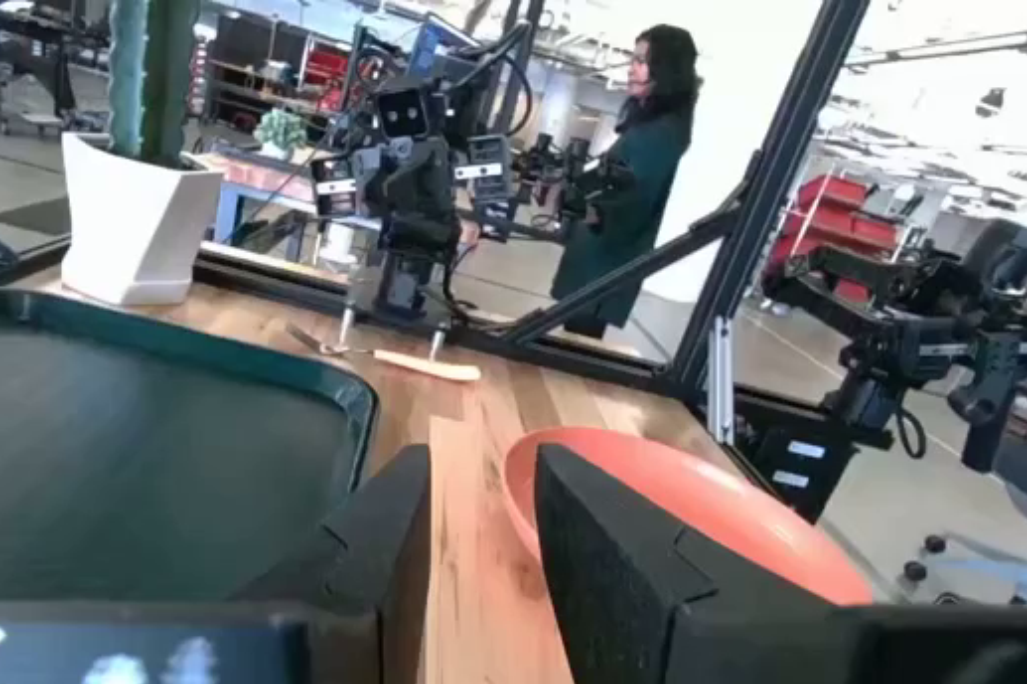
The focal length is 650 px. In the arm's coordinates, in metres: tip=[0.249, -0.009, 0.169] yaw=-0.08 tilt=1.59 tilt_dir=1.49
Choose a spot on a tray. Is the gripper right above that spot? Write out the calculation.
Tray: pixel (58, 448)
Spot straight below the gripper: below the picture
Offset right in the picture ≈ -0.204 m
Offset up in the picture ≈ 0.257 m
Picture right, in the arm's axes = (cos(yaw), sin(yaw)) = (cos(-0.08), sin(-0.08)) = (0.997, -0.080)
Picture up, in the arm's axes = (-sin(yaw), cos(yaw)) = (0.080, 0.997)
Move = offset right × picture right + offset up × picture up = -0.204 × (0.997, -0.080) + 0.257 × (0.080, 0.997) = (-0.183, 0.273) m
Target = tip + move = (0.249, -0.009) + (-0.183, 0.273) = (0.066, 0.264) m
Distance to move = √((-0.183)² + 0.273²) = 0.329 m
Lined up (within 0.02 m)? 0.329 ≥ 0.02, so no
